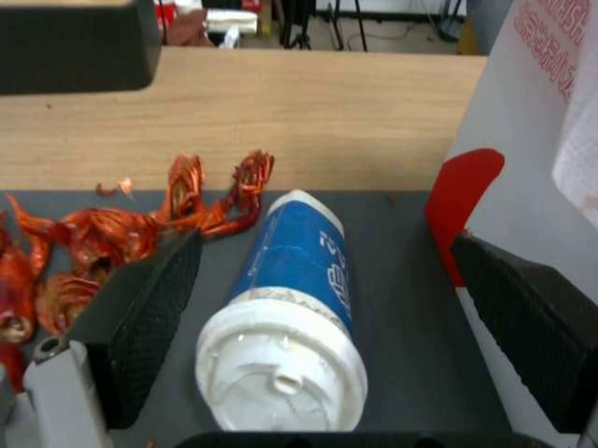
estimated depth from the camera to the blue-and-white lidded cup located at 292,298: 14.5 cm
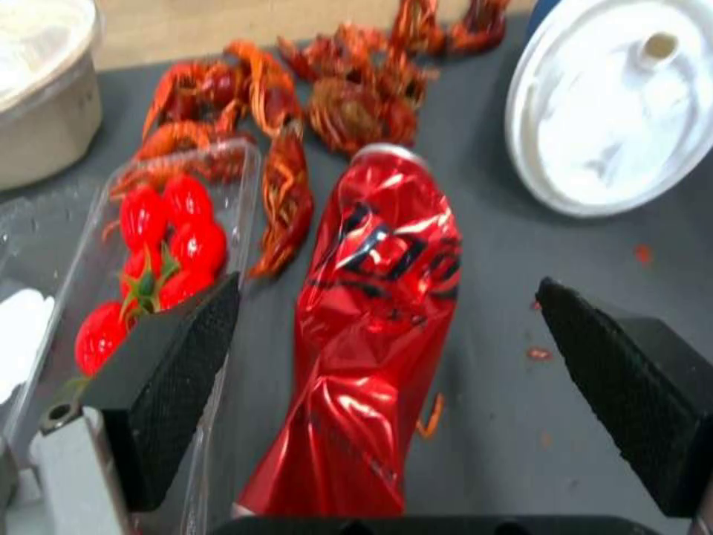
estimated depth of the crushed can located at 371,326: 14.0 cm
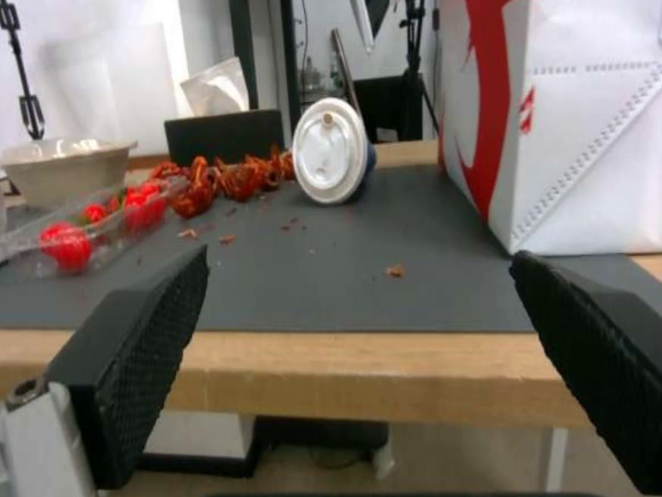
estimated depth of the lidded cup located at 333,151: 41.3 cm
